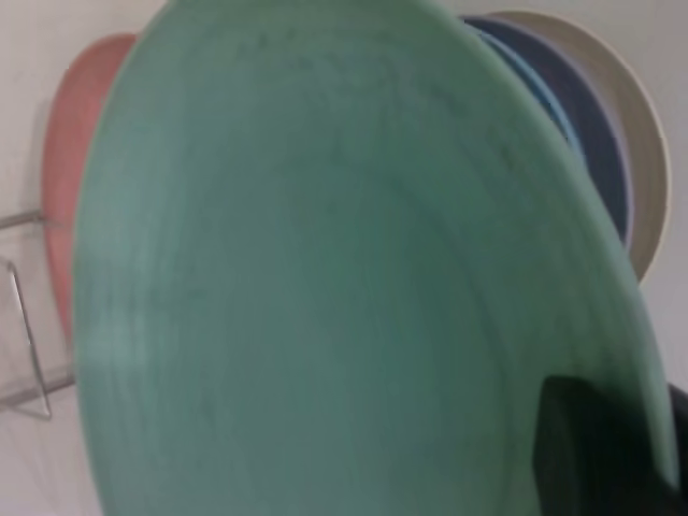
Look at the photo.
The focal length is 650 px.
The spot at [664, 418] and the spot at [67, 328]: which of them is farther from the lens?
spot at [67, 328]
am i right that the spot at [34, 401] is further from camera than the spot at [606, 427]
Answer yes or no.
Yes.
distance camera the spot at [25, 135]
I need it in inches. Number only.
13.0
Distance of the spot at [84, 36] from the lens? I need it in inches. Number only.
13.7
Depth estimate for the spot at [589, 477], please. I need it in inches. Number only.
3.4
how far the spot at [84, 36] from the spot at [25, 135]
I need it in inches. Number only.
2.5
